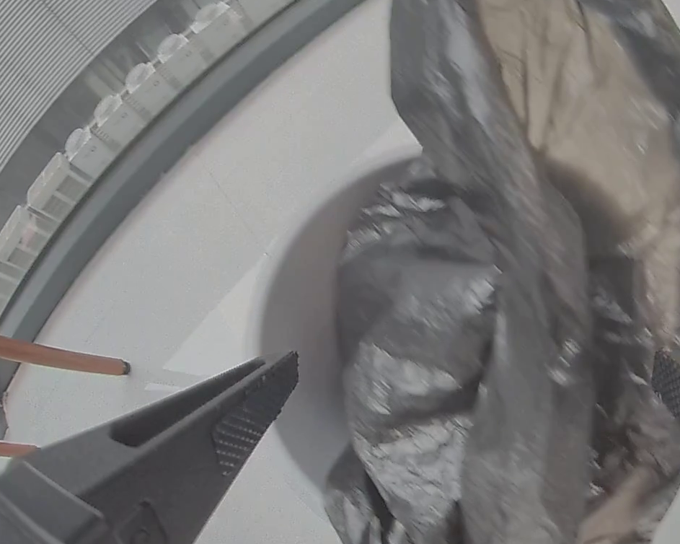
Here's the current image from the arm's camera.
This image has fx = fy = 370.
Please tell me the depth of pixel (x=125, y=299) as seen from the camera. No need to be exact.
65 cm
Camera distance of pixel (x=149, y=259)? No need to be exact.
65 cm
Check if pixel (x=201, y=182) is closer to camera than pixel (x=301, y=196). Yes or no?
no
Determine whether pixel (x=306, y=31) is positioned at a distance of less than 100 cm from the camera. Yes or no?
yes
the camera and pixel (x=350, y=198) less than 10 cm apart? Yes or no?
no
